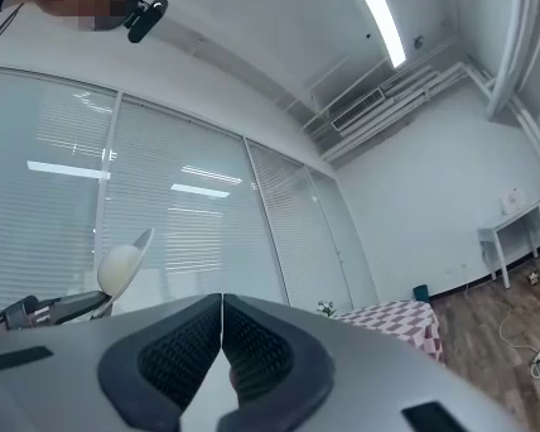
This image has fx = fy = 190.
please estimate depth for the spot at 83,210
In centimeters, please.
Roughly 55.7 centimeters

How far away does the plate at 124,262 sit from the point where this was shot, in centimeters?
Roughly 21.2 centimeters

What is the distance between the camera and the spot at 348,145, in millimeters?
Roughly 3179 millimeters

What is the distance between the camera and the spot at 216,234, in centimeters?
Roughly 106.9 centimeters

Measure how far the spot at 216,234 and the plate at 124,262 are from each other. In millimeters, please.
Roughly 865 millimeters

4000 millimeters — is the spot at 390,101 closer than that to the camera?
Yes

